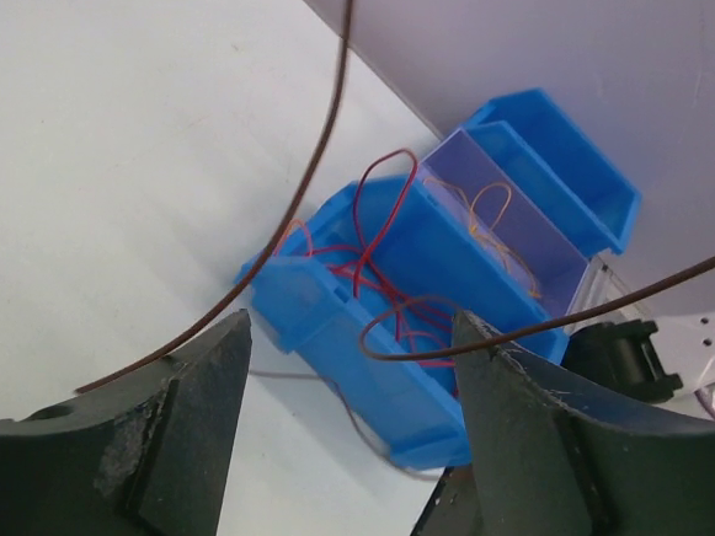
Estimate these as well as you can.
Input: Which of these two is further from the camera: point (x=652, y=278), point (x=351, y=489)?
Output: point (x=652, y=278)
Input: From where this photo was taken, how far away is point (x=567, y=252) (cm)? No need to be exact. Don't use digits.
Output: fifty-seven centimetres
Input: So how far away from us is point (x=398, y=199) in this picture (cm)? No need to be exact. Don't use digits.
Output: forty-three centimetres
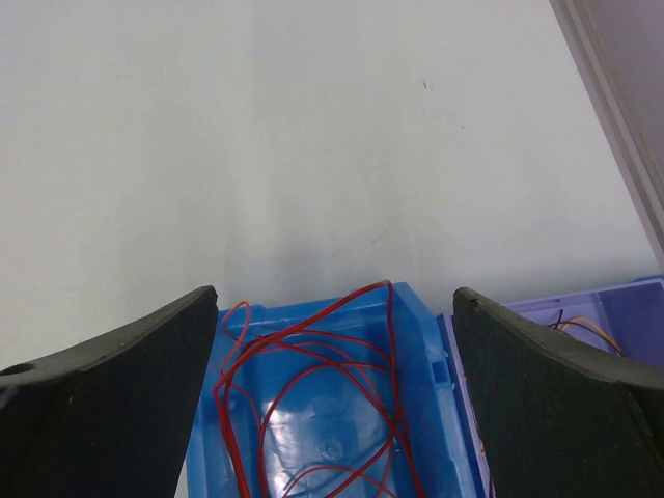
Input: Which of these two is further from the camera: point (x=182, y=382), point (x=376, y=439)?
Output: point (x=376, y=439)
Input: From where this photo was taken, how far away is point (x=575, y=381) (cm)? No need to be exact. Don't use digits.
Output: seven centimetres
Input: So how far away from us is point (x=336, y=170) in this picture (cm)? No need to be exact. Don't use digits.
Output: forty centimetres
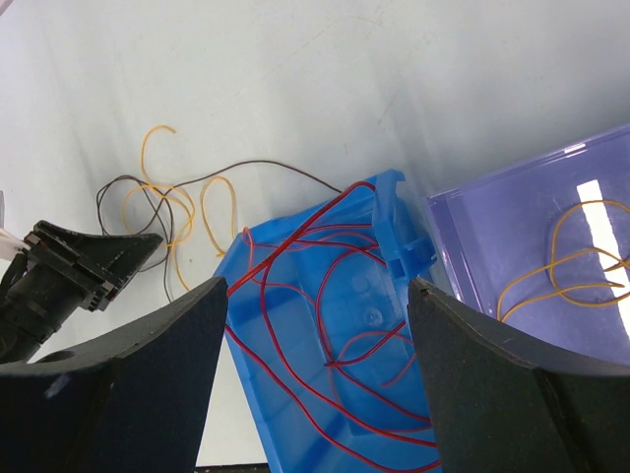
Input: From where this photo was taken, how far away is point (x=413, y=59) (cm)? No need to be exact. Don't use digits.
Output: thirty-two centimetres
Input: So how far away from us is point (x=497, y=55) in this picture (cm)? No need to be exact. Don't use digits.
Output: twenty-nine centimetres
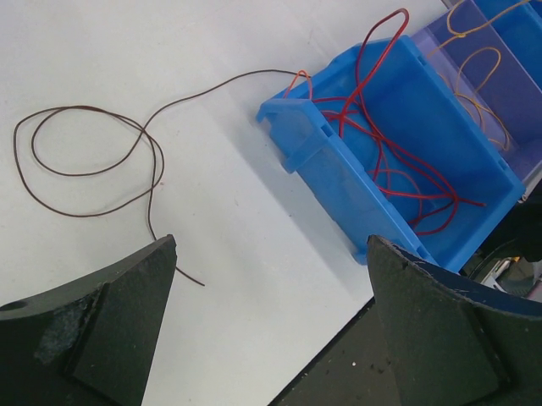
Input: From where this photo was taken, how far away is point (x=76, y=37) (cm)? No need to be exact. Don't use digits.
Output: thirty-six centimetres
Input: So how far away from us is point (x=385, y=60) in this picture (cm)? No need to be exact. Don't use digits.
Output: thirty-six centimetres
